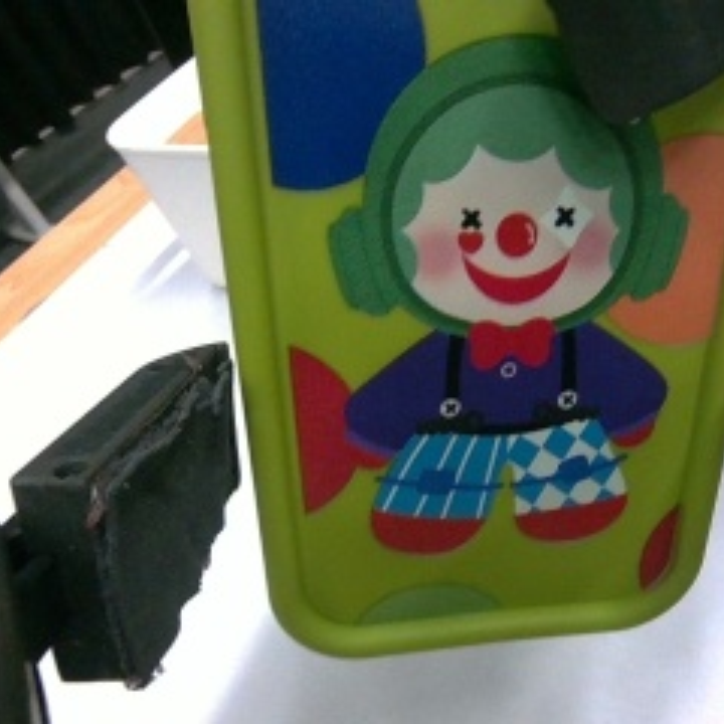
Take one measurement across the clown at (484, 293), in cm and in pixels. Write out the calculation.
Real size ≈ 4.1 cm
Endpoints: (352, 304), (667, 280)
Size in the image = √((667 - 352)² + (304 - 280)²) = 316 px
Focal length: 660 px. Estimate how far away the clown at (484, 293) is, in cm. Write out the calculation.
Depth = focal length · real size / size in the image = 660 · 4.1 / 316 = 8.6 cm
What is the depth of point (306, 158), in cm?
7.6
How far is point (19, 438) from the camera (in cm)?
31.6
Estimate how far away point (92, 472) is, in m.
0.063
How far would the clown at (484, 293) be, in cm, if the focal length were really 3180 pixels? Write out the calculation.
Depth = focal length · real size / size in the image = 3180 · 4.1 / 316 = 41.3 cm
